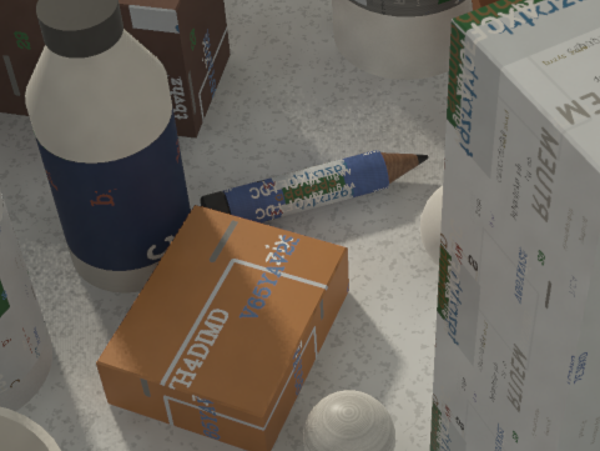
Prompt: depth of the spot at (260, 204)
[A] 315 mm
[B] 548 mm
[C] 181 mm
[D] 953 mm
Response: [B]

Prompt: depth of the bottle at (105, 138)
[A] 1820 mm
[B] 469 mm
[C] 3586 mm
[D] 924 mm
Response: [B]

Prompt: depth of the spot at (21, 342)
[A] 483 mm
[B] 1040 mm
[C] 224 mm
[D] 104 mm
Response: [A]

Prompt: depth of the spot at (41, 138)
[A] 481 mm
[B] 794 mm
Response: [A]

Prompt: depth of the spot at (228, 389)
[A] 874 mm
[B] 467 mm
[C] 1634 mm
[D] 3056 mm
Response: [B]

Prompt: depth of the spot at (206, 189)
[A] 354 mm
[B] 576 mm
[C] 940 mm
Response: [B]

Prompt: Distance of the spot at (228, 389) relative to the bottle at (105, 138)?
[A] 188 mm
[B] 105 mm
Response: [B]

